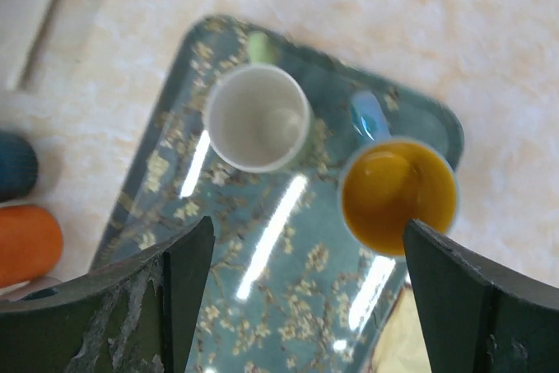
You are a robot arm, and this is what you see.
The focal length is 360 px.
1. Is the floral tray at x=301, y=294 positioned less than 18 inches from the arm's fingertips? Reply YES or NO.
YES.
2. Would a move to the left bring the gripper in line with the orange mug at x=16, y=237? Reply YES or NO.
YES.
3. What's the approach distance from the fingertips to the orange mug at x=16, y=237? Round it.
4 inches.
